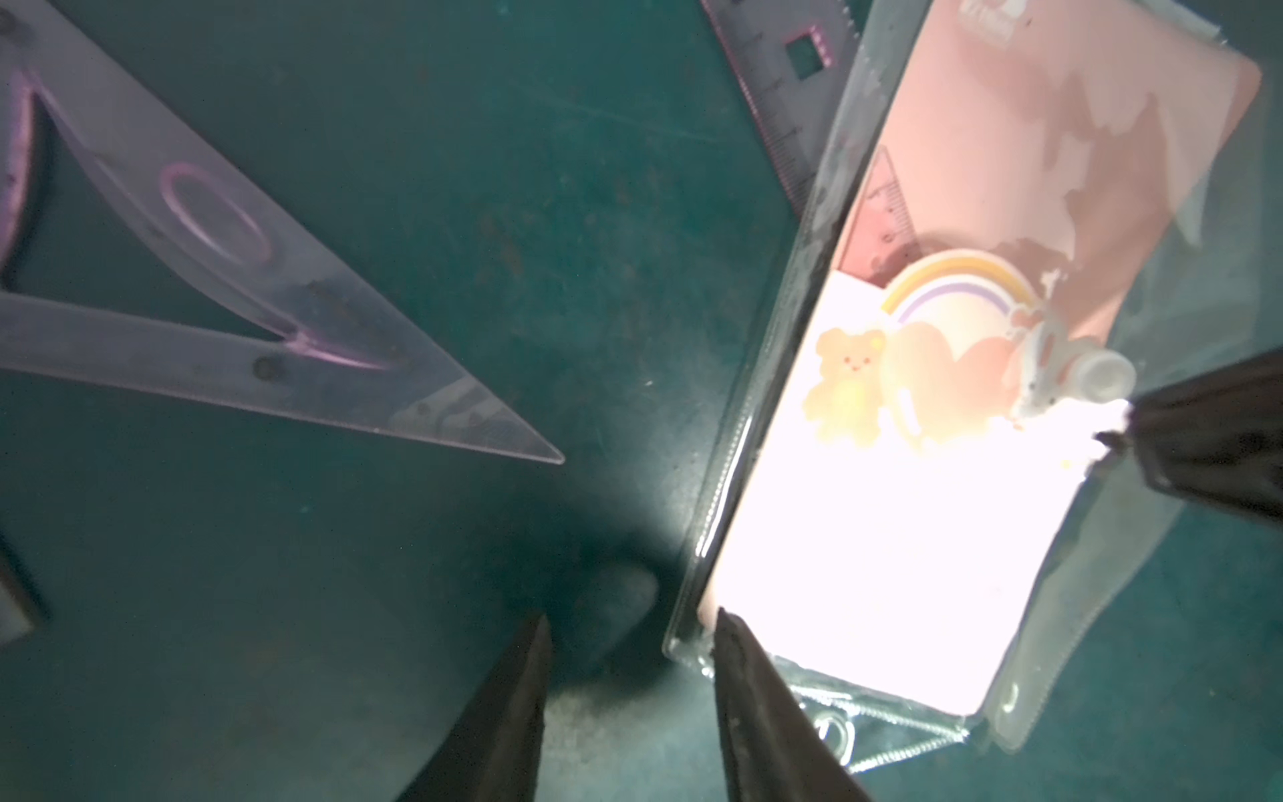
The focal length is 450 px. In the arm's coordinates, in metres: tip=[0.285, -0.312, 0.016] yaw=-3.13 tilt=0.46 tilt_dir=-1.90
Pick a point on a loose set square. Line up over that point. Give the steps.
Loose set square: pixel (208, 279)
Spot straight below the gripper: (634, 634)
Error right in the picture ≈ -0.078 m
Error up in the picture ≈ 0.070 m
Picture right, in the arm's axes = (cos(yaw), sin(yaw)) = (cos(-3.13), sin(-3.13)) = (-1.000, -0.012)
Picture up, in the arm's axes = (-sin(yaw), cos(yaw)) = (0.012, -1.000)
Move = error right · picture right + error up · picture up = -0.078 · (-1.000, -0.012) + 0.070 · (0.012, -1.000) = (0.079, -0.069) m
Target = tip + move = (0.285, -0.312) + (0.079, -0.069) = (0.364, -0.381) m
Distance to move = √(0.079² + (-0.069)²) = 0.105 m
Already lined up (within 0.02 m)? 0.105 ≥ 0.02, so no
